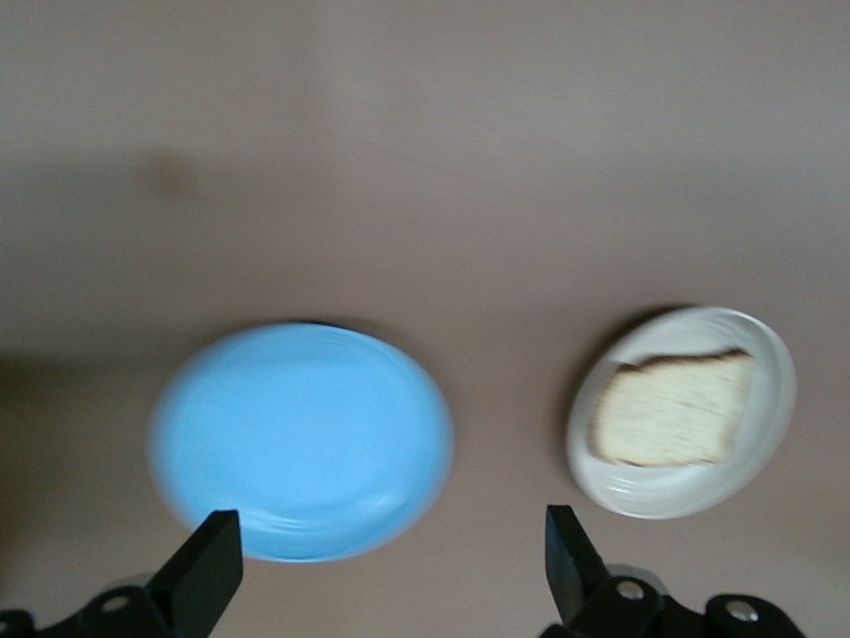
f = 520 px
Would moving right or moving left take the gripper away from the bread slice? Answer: left
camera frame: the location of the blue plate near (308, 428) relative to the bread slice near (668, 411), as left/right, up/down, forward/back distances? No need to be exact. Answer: 29 cm to the left, 1 cm down and 4 cm back
